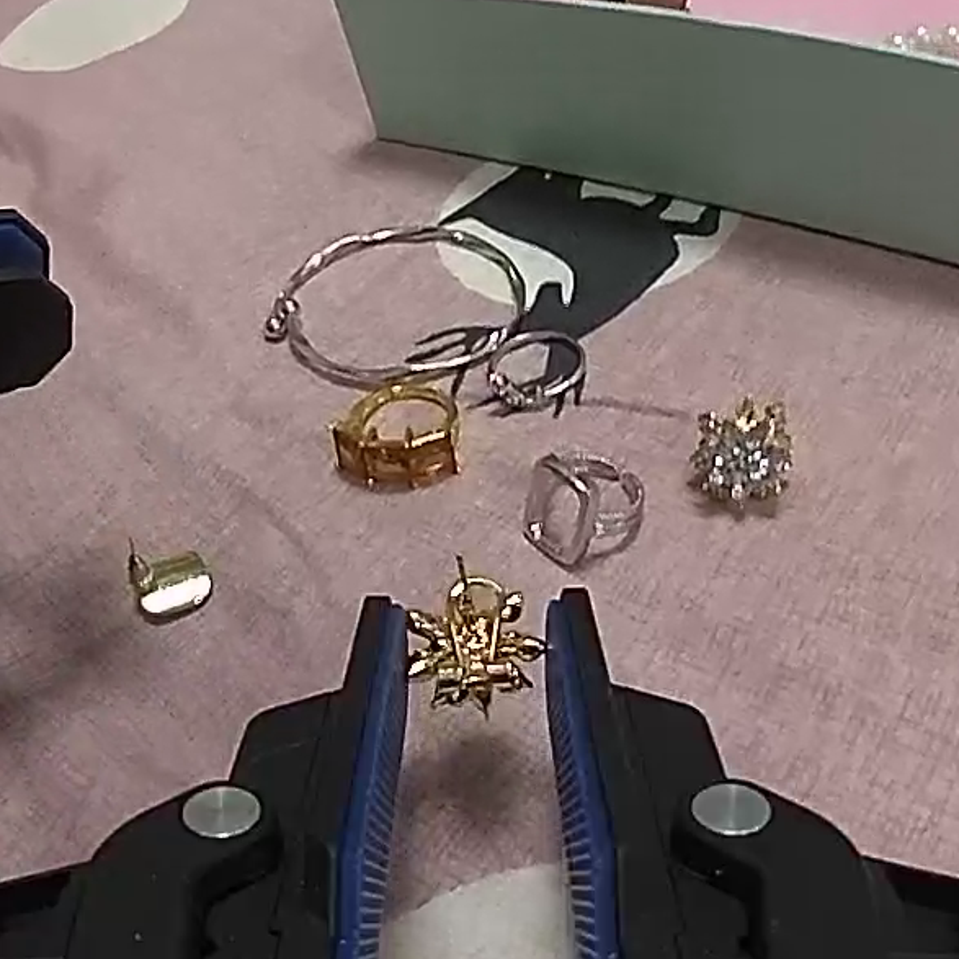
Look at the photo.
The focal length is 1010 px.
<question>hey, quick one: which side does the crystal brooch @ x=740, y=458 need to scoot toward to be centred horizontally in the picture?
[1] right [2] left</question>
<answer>[2] left</answer>
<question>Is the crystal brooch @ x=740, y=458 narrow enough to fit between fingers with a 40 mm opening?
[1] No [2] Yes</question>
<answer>[2] Yes</answer>
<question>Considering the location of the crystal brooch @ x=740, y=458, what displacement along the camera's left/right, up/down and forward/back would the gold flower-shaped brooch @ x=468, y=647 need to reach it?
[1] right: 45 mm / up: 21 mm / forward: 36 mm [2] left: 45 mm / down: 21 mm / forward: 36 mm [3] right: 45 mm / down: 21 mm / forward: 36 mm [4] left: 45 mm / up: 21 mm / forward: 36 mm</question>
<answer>[1] right: 45 mm / up: 21 mm / forward: 36 mm</answer>
